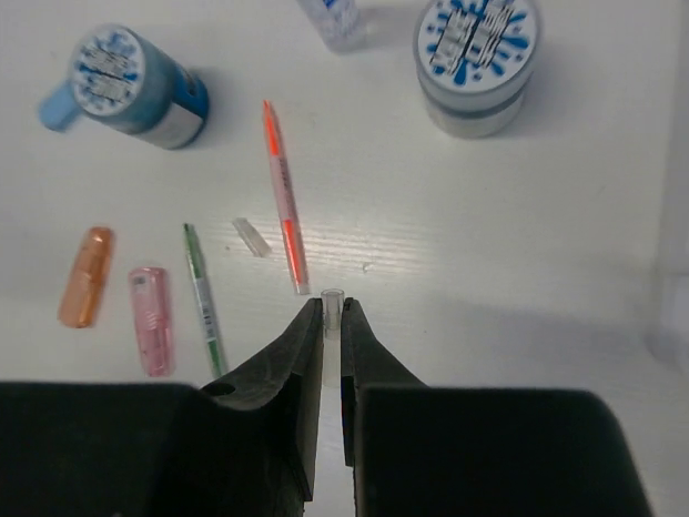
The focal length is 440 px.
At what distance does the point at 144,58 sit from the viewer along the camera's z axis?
0.899 ft

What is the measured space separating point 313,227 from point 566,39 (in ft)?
0.67

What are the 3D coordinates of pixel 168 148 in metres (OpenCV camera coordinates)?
(-0.138, -0.086, 0.340)

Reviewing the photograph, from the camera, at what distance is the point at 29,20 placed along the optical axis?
39.6 centimetres

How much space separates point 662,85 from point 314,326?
0.27 meters

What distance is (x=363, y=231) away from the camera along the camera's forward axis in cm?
30.1

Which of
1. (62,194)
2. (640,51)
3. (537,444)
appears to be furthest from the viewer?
(62,194)

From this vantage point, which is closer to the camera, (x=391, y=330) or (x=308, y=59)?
(x=391, y=330)

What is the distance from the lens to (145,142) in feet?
1.17

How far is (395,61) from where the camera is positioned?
0.30 m

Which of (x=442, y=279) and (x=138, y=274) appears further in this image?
(x=138, y=274)

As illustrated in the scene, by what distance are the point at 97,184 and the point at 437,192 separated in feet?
0.93

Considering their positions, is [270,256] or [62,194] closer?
[270,256]

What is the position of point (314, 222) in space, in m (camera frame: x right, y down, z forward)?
(-0.021, -0.026, 0.312)

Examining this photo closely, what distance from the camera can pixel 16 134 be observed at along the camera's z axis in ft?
1.30

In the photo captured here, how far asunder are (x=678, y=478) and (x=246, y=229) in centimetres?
31.3

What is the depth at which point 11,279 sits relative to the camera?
1.281ft

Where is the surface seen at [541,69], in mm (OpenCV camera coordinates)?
(126, -121, 272)

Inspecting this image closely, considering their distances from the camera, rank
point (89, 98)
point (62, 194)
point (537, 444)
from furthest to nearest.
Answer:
point (62, 194) → point (89, 98) → point (537, 444)

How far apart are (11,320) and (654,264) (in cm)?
50.1

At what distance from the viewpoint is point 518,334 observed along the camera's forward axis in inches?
10.66

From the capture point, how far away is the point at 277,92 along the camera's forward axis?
323mm

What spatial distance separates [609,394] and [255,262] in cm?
24.6
